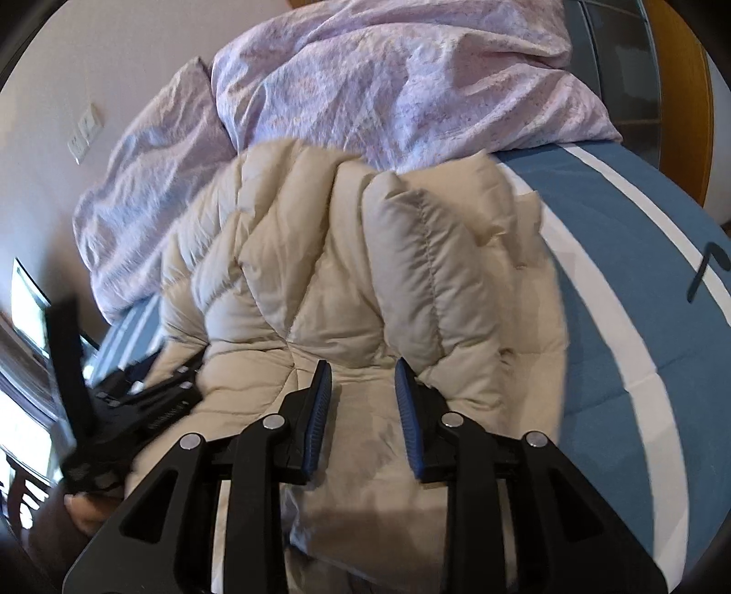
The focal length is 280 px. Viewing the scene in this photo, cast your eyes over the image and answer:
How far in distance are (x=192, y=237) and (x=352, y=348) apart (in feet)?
0.513

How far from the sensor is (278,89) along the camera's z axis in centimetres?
28.2

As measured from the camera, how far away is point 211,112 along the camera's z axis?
0.351 m

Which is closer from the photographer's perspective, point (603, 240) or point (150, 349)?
point (603, 240)

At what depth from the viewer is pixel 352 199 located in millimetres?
109

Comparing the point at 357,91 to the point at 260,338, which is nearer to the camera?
the point at 260,338

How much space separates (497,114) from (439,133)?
79mm

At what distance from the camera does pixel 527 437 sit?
0.205 feet

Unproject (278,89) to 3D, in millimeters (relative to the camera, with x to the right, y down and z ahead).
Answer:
(-112, -270, 281)

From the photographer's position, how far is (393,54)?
0.235 meters

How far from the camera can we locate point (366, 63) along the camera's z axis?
24.6cm

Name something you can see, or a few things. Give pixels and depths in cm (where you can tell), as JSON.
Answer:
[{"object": "crumpled lilac duvet", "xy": [389, 82], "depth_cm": 25.9}, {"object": "jacket", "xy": [319, 273]}]

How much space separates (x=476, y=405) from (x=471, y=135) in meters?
0.310

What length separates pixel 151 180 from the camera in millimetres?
374

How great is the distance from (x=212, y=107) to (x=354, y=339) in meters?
0.485

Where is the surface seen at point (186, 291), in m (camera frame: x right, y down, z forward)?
(-0.141, -0.004, 0.191)

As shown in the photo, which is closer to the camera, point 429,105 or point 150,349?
point 429,105

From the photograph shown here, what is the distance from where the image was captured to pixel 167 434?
0.115m
